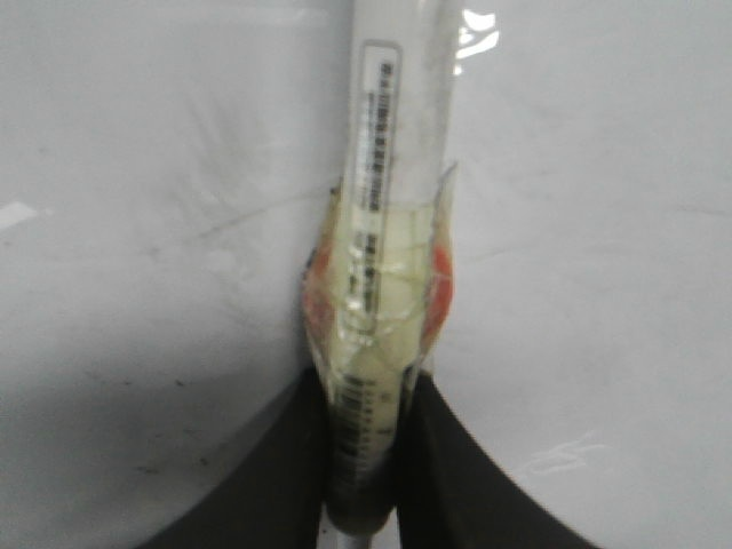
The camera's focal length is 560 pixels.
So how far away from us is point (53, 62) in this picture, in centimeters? The camera is 9.4 centimeters from point (53, 62).
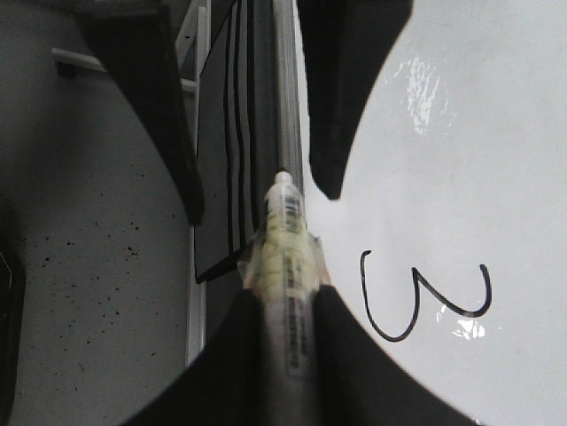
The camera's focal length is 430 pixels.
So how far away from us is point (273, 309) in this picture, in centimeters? The camera is 10.4 centimeters from point (273, 309).
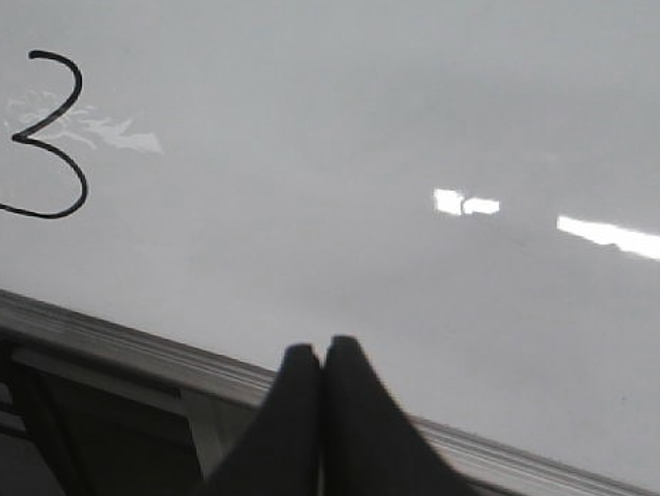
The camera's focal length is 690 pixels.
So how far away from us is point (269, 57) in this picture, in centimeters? The camera is 30.6 centimeters from point (269, 57).
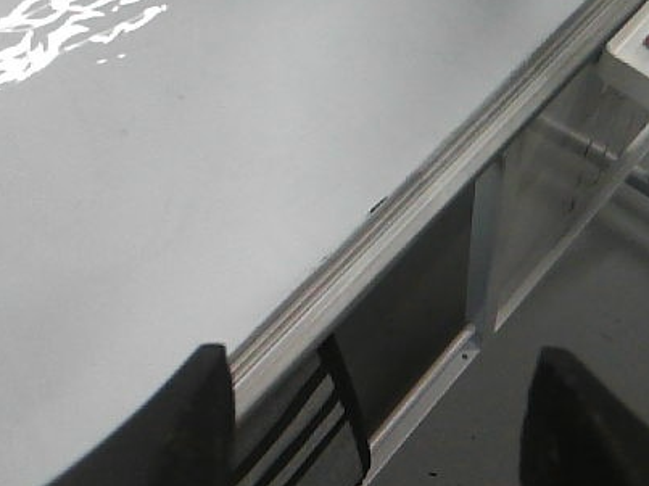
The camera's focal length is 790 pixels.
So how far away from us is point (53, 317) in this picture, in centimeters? The camera is 23.3 centimeters from point (53, 317).
